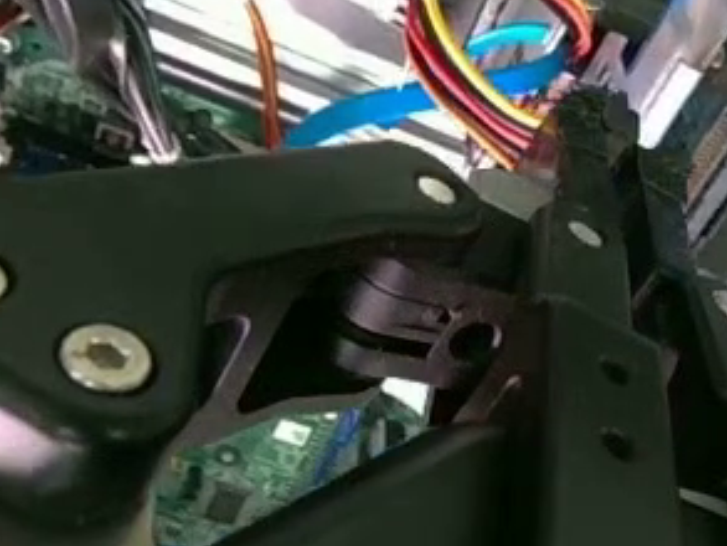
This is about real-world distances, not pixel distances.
Now find how far the spot at pixel (142, 542) is from the spot at pixel (415, 375). 4.4 centimeters
distance from the spot at pixel (614, 356) to the spot at pixel (564, 385)? 1.0 centimeters
Need to know if the spot at pixel (142, 542) is further from the camera than the spot at pixel (437, 274). no
What's the z-distance of the spot at pixel (564, 385) from the camera? 8.4 centimeters
How far into the scene is the spot at pixel (614, 356), counting from the camera? 9.1 centimeters
what depth is the spot at pixel (658, 107) at 17.5 centimeters
Let me check the distance from the spot at pixel (678, 3) to the spot at pixel (437, 274). 11.1 centimeters
